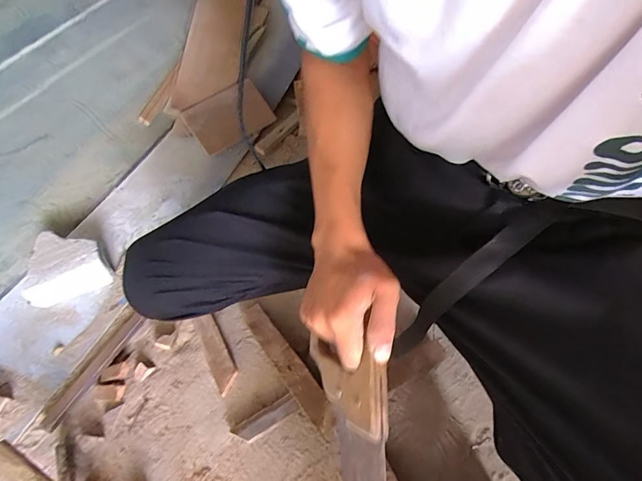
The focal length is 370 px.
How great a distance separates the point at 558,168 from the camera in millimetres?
246

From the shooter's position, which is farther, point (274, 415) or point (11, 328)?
point (11, 328)

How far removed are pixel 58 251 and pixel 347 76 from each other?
609 millimetres

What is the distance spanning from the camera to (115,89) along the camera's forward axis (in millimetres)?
925

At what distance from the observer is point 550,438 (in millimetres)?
276

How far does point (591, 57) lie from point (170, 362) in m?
0.68

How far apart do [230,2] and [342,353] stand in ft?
3.82

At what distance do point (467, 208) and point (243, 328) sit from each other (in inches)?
17.21

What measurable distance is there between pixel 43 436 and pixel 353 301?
588 millimetres

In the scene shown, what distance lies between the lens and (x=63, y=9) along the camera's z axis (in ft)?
2.90

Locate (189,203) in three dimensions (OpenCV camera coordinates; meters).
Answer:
(-0.306, -0.085, 0.857)

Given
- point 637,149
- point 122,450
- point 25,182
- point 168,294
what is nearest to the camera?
point 637,149

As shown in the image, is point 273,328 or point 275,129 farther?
point 275,129

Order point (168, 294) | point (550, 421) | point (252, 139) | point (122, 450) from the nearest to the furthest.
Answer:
point (550, 421) → point (168, 294) → point (122, 450) → point (252, 139)

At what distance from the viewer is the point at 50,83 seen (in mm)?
825

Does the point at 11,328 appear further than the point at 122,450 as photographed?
Yes

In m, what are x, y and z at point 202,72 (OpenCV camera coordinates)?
(-0.317, -0.448, 0.984)

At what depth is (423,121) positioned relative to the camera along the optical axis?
36.4 cm

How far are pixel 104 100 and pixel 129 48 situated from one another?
0.575ft

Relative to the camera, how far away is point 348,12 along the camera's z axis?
1.024 ft

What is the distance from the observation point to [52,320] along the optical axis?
0.68 m

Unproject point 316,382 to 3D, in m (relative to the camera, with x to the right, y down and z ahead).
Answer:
(-0.008, 0.222, 0.577)

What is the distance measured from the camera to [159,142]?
37.38 inches
